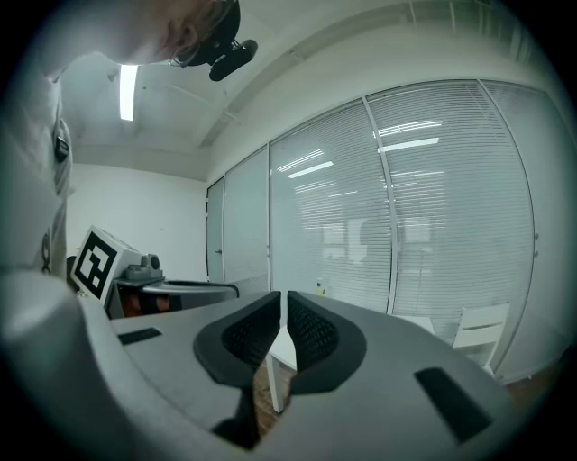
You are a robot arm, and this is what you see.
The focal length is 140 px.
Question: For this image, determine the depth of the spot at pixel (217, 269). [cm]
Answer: 232.1

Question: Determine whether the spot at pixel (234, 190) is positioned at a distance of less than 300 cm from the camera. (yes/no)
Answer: Yes

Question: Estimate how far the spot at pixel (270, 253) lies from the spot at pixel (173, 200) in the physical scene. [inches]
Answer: 102.6

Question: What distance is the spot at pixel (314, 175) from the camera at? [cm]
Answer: 109.8

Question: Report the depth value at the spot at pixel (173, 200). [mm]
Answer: 2357

